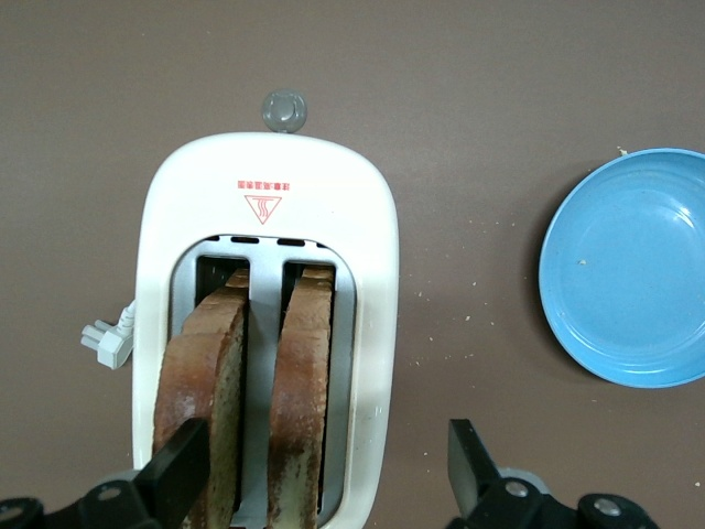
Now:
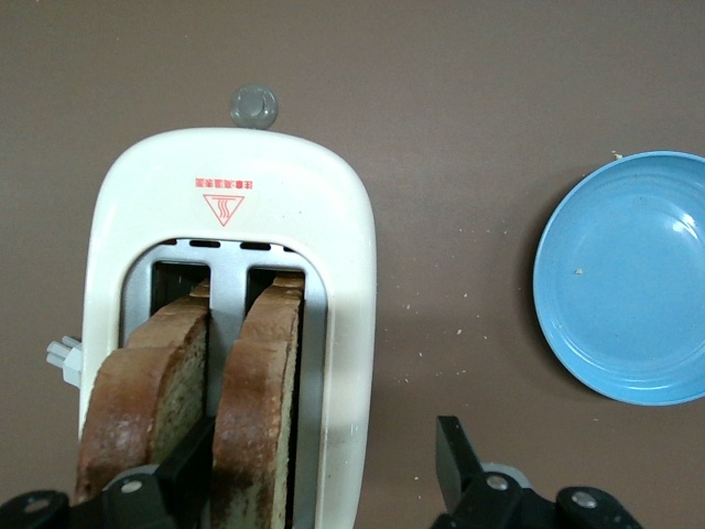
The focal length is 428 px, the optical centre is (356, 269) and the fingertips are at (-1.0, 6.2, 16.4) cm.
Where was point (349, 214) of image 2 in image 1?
[376, 213]
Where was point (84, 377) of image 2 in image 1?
[136, 359]
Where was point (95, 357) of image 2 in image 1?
[147, 341]
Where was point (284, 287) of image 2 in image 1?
[314, 278]
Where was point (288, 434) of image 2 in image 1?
[324, 410]
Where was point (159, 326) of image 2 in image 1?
[207, 315]
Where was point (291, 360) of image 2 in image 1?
[328, 346]
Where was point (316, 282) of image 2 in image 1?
[346, 275]
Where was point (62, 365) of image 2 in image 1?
[96, 347]
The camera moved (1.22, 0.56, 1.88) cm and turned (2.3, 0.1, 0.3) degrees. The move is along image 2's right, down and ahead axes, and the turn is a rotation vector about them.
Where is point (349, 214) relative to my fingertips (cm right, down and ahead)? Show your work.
Same point in image 1: (376, 213)
Lens distortion: small
With the camera's turn undone = (376, 213) rotated by (-2.3, -0.1, -0.3) degrees = (375, 230)
Parallax in x = 375 − 349 = 26 px
Pixels from centre = 375 − 356 = 19 px
Depth = (focal length × move right − pixels from centre × move ahead) ÷ parallax = (428 × 1.22 − 19 × 1.88) ÷ 26 = (522.16 − 35.72) ÷ 26 = 486.44 ÷ 26 = 18.7 cm
Right of the camera = (x − centre x) × depth ÷ focal length = (349 − 356) × 18.7 ÷ 428 = -0.3 cm
Down from the camera = (y − centre y) × depth ÷ focal length = (214 − 269) × 18.7 ÷ 428 = -2.4 cm
Offset = (right, down, depth) − fingertips = (-0.3, -2.4, 18.7) − (-1.0, 6.2, 16.4) = (0.7, -8.6, 2.3) cm
Between the fingers? no
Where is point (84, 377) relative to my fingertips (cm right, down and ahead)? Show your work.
Same point in image 1: (136, 359)
Lens distortion: small
With the camera's turn undone = (136, 359) rotated by (-2.3, -0.1, -0.3) degrees = (134, 378)
Parallax in x = 134 − 84 = 50 px
Pixels from centre = 134 − 356 = -222 px
Depth = (focal length × move right − pixels from centre × move ahead) ÷ parallax = (428 × 1.22 − (-222) × 1.88) ÷ 50 = (522.16 − (-417.36)) ÷ 50 = 939.52 ÷ 50 = 18.8 cm
Right of the camera ≈ -12.1 cm
Down from the camera ≈ 4.8 cm
Offset = (right, down, depth) − fingertips = (-12.1, 4.8, 18.8) − (-1.0, 6.2, 16.4) = (-11.1, -1.4, 2.4) cm
Between the fingers? no
